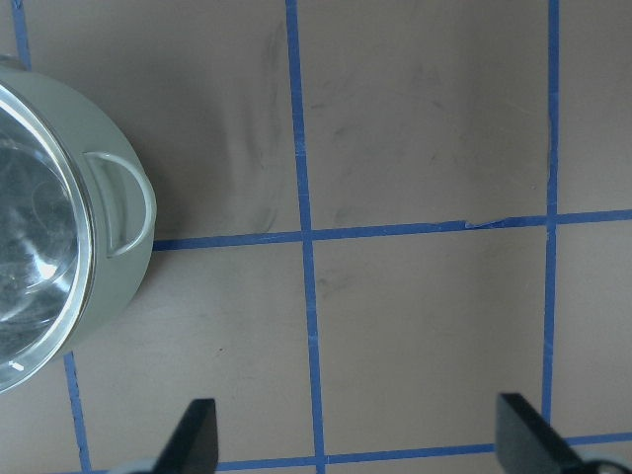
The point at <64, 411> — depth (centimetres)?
46.1 centimetres from the camera.
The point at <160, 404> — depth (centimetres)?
46.2 centimetres from the camera.
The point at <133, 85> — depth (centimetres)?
41.2 centimetres from the camera.
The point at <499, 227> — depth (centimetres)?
44.0 centimetres from the camera.
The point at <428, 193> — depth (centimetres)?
43.3 centimetres from the camera.
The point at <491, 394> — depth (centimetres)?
46.8 centimetres from the camera.
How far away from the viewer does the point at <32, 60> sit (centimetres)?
The point at <32, 60> sits about 40.6 centimetres away.
